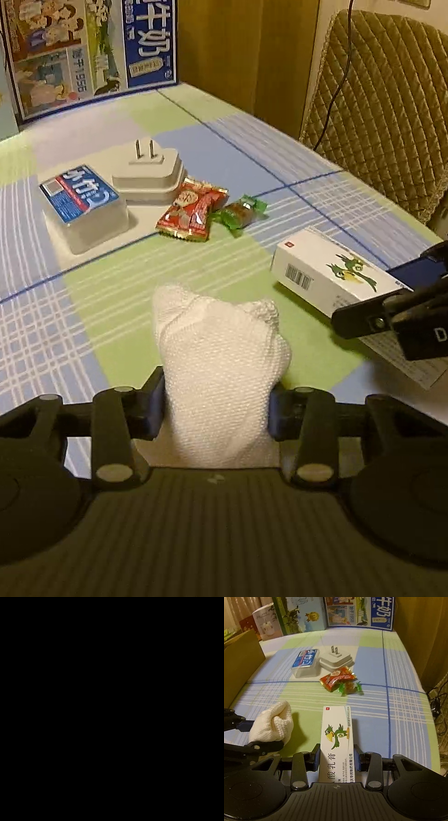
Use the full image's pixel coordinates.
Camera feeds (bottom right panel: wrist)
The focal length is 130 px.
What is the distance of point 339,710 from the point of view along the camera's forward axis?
15.8 centimetres

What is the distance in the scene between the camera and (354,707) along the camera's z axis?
0.738ft

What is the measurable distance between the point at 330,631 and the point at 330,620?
0.231 ft

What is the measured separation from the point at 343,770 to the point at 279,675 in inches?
11.63

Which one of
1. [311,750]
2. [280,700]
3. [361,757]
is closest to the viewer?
[361,757]

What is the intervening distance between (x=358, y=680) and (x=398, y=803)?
0.817ft

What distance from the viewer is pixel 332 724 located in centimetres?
14.6

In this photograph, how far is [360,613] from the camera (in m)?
0.413

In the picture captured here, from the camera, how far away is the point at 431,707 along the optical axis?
50.7cm

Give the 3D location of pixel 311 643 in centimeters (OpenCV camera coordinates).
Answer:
(-8.5, -23.1, 40.6)

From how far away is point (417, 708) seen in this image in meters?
0.209

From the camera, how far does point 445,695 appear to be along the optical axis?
1.684 feet

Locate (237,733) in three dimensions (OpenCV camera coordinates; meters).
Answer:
(-0.211, 0.049, 0.214)

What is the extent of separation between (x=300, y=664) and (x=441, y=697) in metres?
0.696

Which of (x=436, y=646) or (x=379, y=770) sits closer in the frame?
(x=379, y=770)

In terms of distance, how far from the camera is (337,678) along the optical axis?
9.90 inches

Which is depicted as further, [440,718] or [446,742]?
[440,718]
